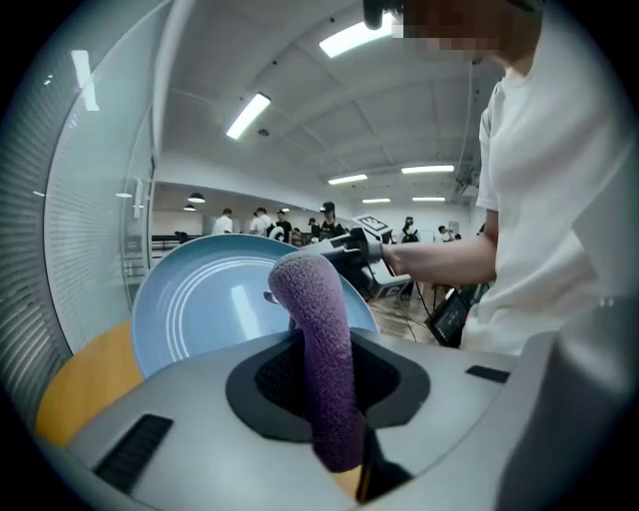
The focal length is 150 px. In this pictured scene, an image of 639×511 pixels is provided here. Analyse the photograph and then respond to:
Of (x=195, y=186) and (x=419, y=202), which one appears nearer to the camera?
(x=195, y=186)

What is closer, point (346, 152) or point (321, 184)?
point (346, 152)

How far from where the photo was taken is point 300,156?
4.290 m

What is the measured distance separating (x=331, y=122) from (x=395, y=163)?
2.506 metres

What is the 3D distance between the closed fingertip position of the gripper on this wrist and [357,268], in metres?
0.169

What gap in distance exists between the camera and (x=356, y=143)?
3.529 meters

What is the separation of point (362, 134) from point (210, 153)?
3771mm

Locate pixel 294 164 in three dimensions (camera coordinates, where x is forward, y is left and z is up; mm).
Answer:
(4561, 958, 3002)

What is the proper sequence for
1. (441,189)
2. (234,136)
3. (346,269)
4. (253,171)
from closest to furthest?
(346,269) → (234,136) → (253,171) → (441,189)

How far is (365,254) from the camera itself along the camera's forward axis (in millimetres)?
260

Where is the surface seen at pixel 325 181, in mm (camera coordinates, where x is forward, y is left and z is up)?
(5632, -131, 2885)

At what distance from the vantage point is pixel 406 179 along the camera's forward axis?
4844 mm

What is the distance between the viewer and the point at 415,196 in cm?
539.0

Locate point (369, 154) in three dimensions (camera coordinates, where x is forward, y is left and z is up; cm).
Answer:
(396.1, -142.6, 301.4)

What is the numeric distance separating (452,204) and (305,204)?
6096mm

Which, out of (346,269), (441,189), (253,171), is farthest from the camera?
(441,189)

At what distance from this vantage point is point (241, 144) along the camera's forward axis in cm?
318.7

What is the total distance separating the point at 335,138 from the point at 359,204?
3.773 meters

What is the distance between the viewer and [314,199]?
18.340ft

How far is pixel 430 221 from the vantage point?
546.3 cm

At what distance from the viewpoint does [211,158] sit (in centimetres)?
275.8

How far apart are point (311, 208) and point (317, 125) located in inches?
116.51

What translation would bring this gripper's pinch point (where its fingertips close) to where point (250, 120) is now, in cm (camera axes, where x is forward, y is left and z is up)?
(165.1, 114.5, 215.0)

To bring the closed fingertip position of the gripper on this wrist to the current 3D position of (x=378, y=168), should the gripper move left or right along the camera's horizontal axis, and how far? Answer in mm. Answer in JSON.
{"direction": "right", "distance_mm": 1845}

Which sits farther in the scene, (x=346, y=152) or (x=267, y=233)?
(x=346, y=152)

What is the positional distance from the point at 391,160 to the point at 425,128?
1.609 metres
